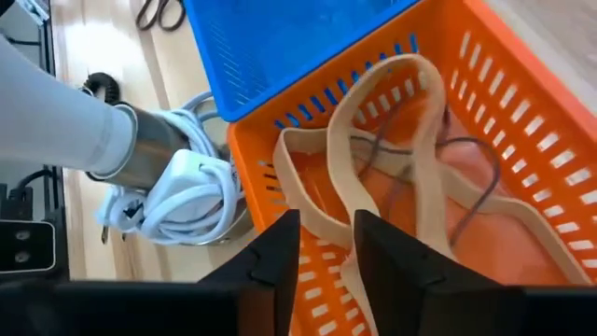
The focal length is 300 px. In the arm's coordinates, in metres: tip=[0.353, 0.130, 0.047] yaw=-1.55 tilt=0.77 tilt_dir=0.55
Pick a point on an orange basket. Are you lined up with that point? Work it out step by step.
Orange basket: pixel (521, 150)
Spot straight below the gripper: (350, 228)
Offset right in the image: about 0.068 m
Offset up in the image: about 0.028 m
Image right, in the arm's axes = (cos(yaw), sin(yaw)) = (cos(-1.55), sin(-1.55)) = (0.021, -1.000)
Image up, in the arm's axes = (-sin(yaw), cos(yaw)) = (1.000, 0.021)
Move = offset right * image right + offset up * image up = 0.068 * (0.021, -1.000) + 0.028 * (1.000, 0.021) = (0.029, -0.067) m
Goal = tip + move = (0.353, 0.130) + (0.029, -0.067) = (0.382, 0.063) m
Distance to move = sqrt(0.029^2 + (-0.067)^2) = 0.073 m
Lined up (within 0.02 m)? 0.073 >= 0.02, so no
